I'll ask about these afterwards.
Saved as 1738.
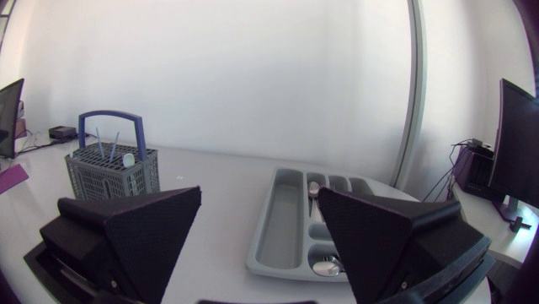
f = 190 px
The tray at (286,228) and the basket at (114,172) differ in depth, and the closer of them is the basket.
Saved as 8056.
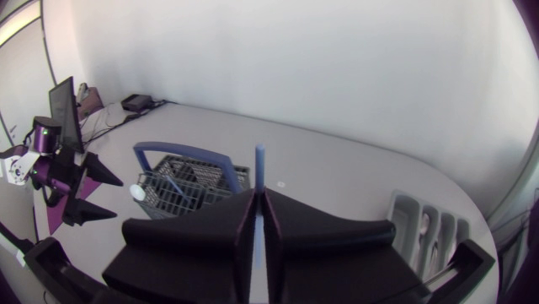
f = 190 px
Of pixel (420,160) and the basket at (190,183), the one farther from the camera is pixel (420,160).
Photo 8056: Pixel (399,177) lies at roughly 0.46m from the camera.
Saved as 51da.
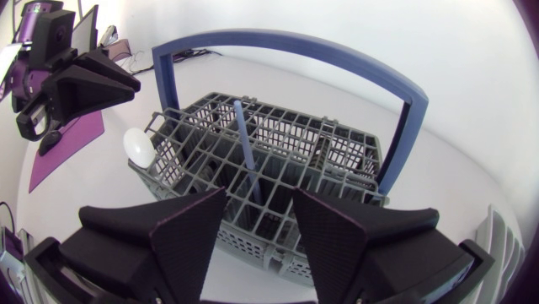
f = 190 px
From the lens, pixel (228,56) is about 0.74m away.
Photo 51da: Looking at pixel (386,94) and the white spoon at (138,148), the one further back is pixel (386,94).
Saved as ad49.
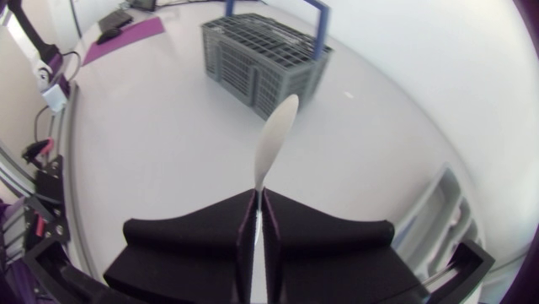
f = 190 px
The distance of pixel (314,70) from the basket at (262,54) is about 0.09m.
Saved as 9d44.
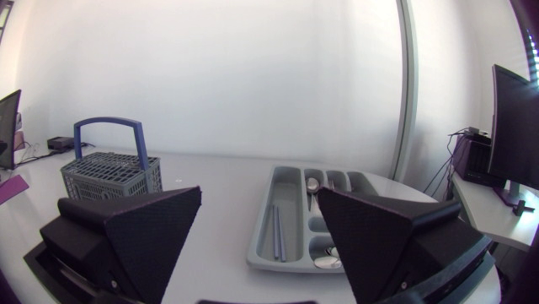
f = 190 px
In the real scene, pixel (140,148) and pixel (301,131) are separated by 0.64m, point to point.
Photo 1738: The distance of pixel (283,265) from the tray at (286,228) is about 0.11m.
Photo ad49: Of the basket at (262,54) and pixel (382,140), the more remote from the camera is pixel (382,140).
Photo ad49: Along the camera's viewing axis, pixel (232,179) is 0.27m out.
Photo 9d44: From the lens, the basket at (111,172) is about 0.28m away.
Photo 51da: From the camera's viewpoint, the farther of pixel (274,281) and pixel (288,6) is pixel (288,6).
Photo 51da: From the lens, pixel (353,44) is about 0.43m away.
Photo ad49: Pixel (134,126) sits 0.30m from the camera.
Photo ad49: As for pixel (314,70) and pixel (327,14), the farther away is pixel (314,70).
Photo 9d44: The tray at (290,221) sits 0.38m from the camera.
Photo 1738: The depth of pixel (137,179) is 0.32m.
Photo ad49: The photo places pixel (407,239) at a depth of 0.23m.
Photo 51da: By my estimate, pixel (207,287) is 0.17m from the camera.
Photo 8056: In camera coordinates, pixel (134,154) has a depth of 0.62m.
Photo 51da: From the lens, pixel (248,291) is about 0.17m away.
